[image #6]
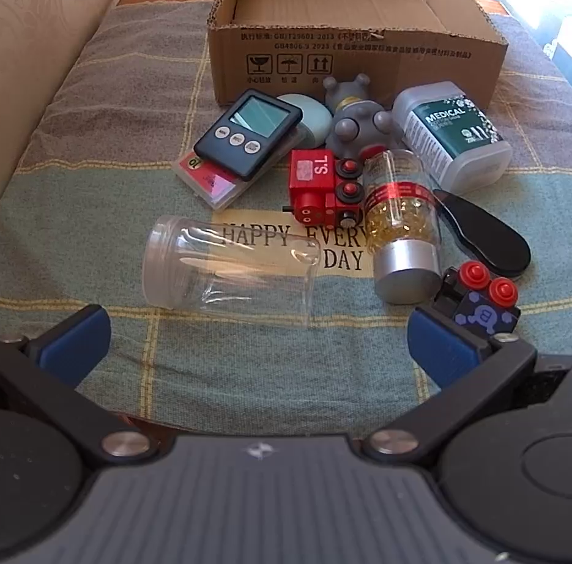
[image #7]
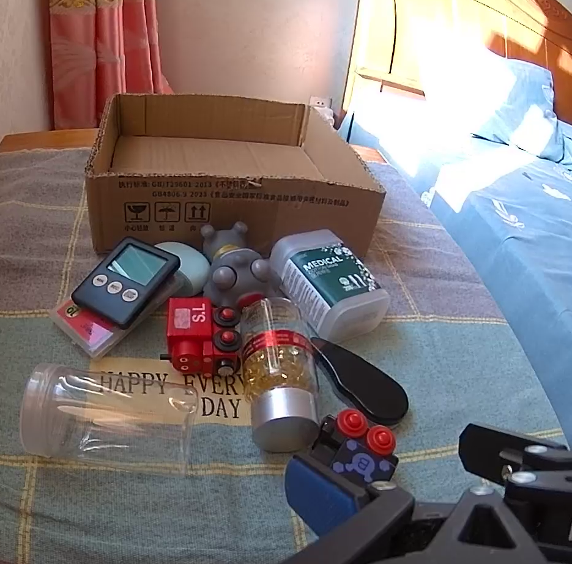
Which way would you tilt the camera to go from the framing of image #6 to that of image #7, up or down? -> up
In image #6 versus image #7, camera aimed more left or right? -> left
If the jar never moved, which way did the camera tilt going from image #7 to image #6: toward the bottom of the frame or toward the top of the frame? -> toward the bottom of the frame
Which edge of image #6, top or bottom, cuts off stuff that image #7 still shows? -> top
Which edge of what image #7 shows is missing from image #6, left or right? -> right
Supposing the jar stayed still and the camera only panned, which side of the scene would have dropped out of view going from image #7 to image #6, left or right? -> right
